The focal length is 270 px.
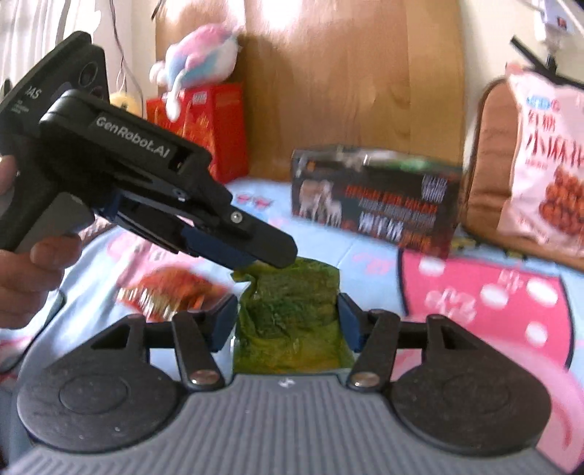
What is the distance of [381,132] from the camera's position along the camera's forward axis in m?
0.419

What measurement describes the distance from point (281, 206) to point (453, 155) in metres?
0.295

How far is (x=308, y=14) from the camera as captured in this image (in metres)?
0.371

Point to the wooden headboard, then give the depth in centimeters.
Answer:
(350, 80), 40.0 centimeters

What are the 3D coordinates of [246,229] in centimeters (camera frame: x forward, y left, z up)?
(12.1, 1.7, 0.2)

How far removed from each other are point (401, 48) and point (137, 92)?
78.0cm

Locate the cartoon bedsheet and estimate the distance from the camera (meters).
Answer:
[383, 255], 0.256 meters

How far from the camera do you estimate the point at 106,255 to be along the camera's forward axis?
0.274 metres

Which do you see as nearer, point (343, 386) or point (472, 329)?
point (343, 386)

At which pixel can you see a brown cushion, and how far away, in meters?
[485,175], 0.340 meters

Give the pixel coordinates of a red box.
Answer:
(204, 124)

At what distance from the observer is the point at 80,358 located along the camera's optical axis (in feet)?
0.165

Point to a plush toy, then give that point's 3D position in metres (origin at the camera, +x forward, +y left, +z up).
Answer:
(199, 59), at (0.390, 0.151, 0.307)

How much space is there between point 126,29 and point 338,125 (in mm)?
789

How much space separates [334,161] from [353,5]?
1.015 ft

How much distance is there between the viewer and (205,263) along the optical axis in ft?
0.844

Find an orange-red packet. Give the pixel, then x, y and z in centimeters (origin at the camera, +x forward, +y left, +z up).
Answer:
(164,292), at (20.0, 9.6, -4.7)

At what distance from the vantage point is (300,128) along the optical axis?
0.493 m

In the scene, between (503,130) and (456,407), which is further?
(503,130)

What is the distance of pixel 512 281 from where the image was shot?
7.64 inches

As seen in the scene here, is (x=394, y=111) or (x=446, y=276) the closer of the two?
(x=446, y=276)

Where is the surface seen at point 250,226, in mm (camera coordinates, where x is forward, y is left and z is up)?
(123, 15, 3)

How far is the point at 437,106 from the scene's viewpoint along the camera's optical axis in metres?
0.343
